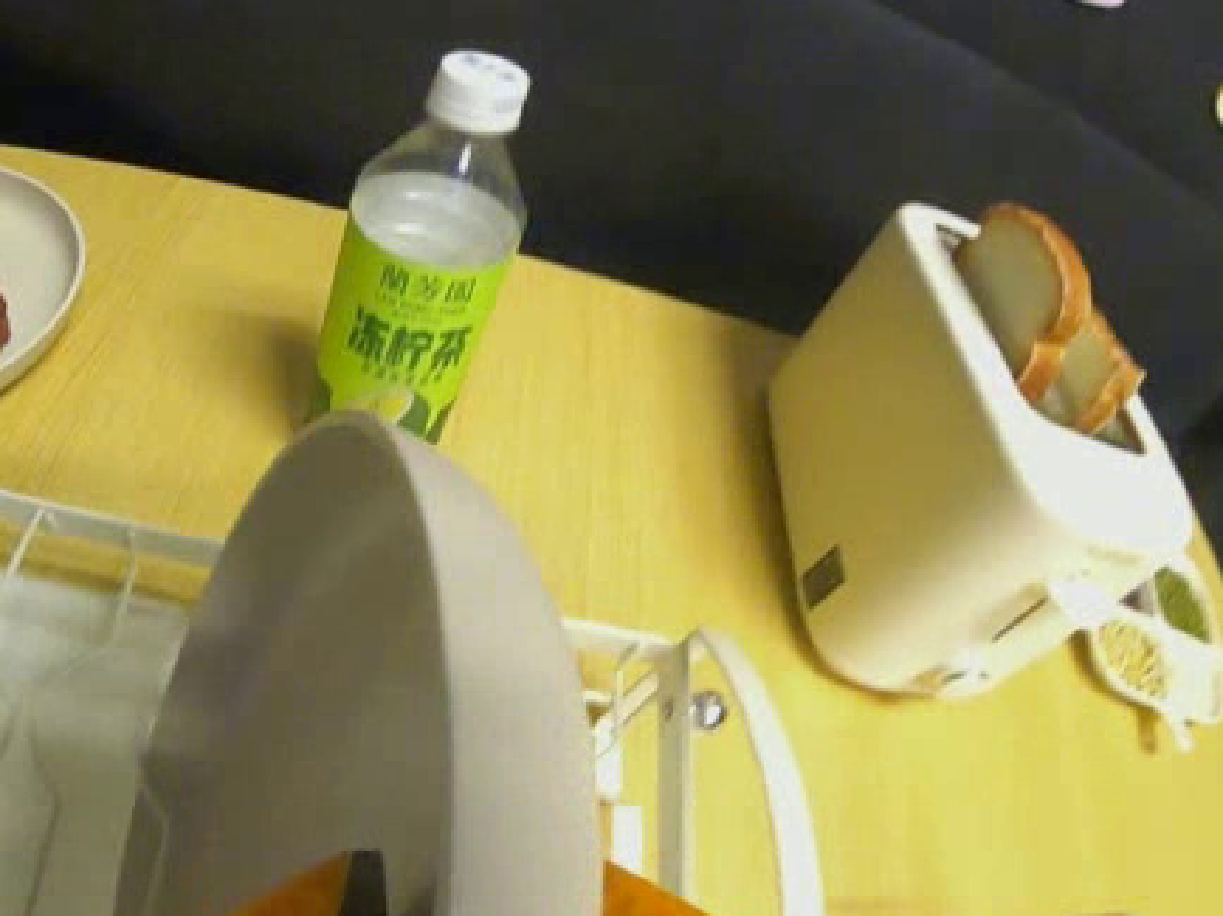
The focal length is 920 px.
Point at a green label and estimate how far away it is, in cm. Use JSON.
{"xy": [432, 257], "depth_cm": 29.6}
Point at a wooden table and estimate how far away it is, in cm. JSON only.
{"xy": [649, 438], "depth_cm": 48.1}
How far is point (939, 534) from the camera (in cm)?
34.0
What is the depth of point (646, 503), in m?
0.45
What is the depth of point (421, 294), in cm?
30.4
